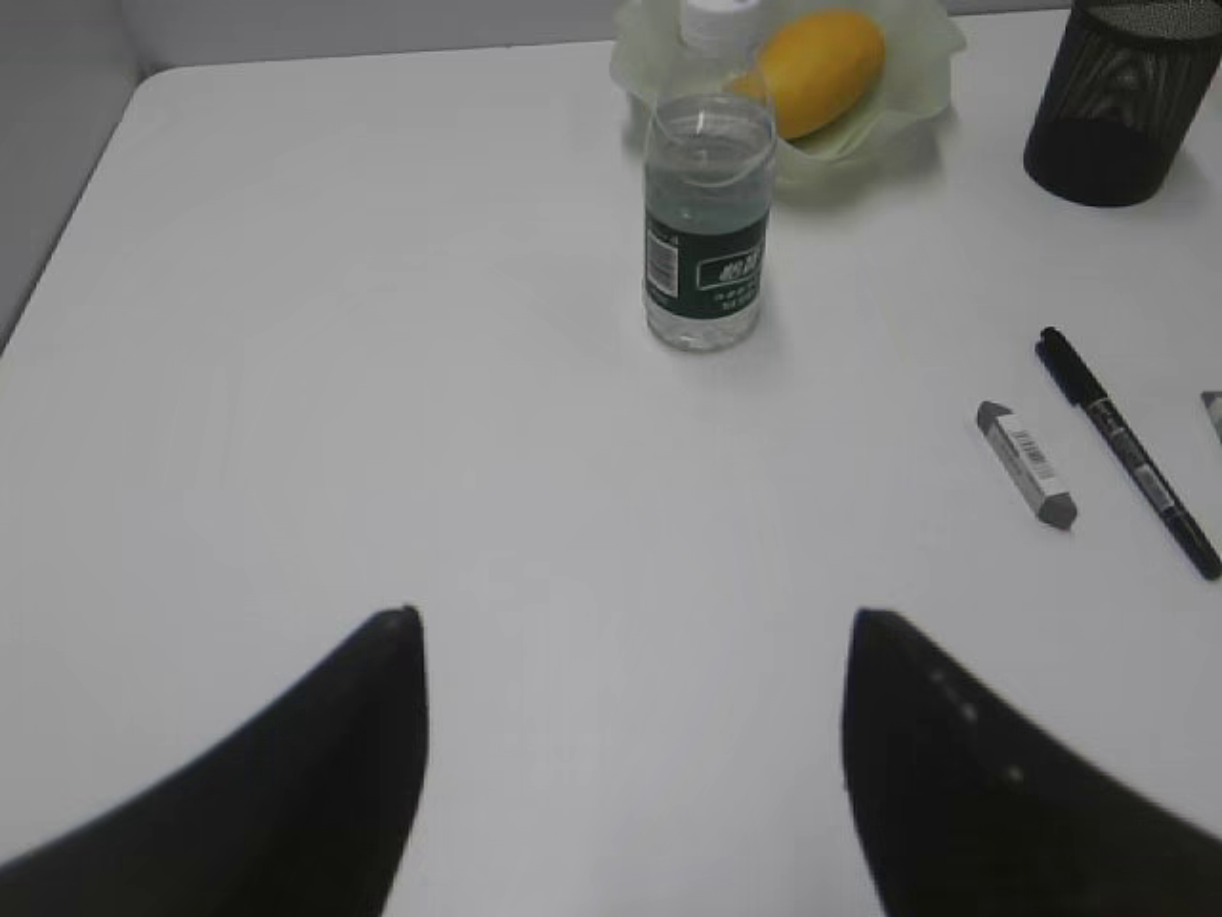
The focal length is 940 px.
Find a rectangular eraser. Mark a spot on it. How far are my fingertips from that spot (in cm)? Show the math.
Where the fingertips would meet: pixel (632, 702), depth ~ 12.0 cm
Rectangular eraser: pixel (1016, 447), depth ~ 41.1 cm
Forward = object depth - fingertip depth = 41.1 - 12.0 = 29.1 cm
Right of the fingertips ~ 17.4 cm
Down from the fingertips ~ -2.5 cm
Distance = sqrt(forward**2 + right**2 + down**2) = sqrt(29.1**2 + 17.4**2 + (-2.5)**2) = 34.0 cm
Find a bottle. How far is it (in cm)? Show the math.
Pixel: (711, 148)
Edge pixels: (646, 171), (772, 178)
Size in pixels = sqrt((772 - 646)**2 + (178 - 171)**2) = 126 px
Actual size ~ 5.5 cm
Depth = focal length * actual size / size in pixels = 940 * 5.5 / 126 = 41.0 cm
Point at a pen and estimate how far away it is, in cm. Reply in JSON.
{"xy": [1058, 354], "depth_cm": 45.4}
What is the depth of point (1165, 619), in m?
0.373
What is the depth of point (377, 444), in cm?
44.4
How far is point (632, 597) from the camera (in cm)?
38.7
